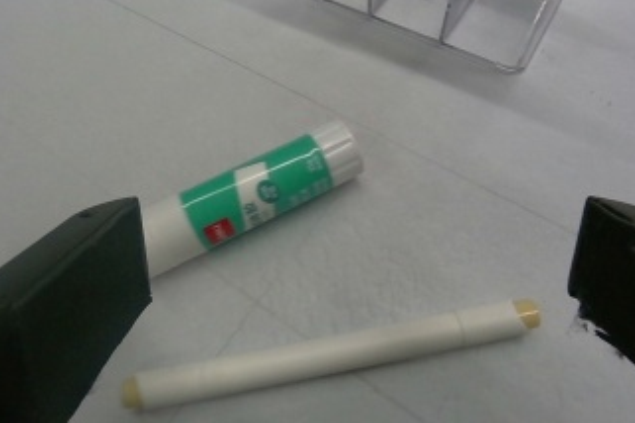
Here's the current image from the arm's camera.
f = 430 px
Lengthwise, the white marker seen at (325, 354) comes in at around 0.148 m.
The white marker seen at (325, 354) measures 0.012 m across.
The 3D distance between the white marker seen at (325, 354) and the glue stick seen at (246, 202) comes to 0.062 m.
